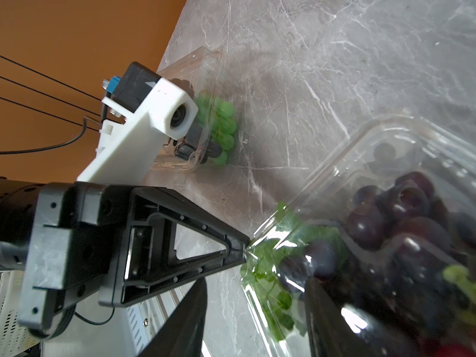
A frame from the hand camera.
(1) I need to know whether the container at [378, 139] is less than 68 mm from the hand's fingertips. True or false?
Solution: False
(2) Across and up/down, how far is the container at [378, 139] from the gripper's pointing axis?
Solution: 95 mm right, then 41 mm up
